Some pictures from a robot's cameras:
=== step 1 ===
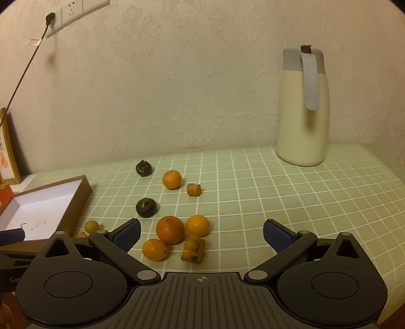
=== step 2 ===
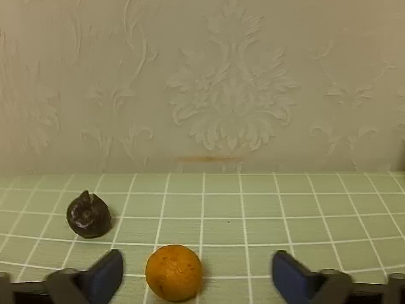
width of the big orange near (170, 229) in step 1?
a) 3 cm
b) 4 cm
b
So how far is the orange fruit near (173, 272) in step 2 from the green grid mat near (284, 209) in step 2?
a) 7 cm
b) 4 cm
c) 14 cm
c
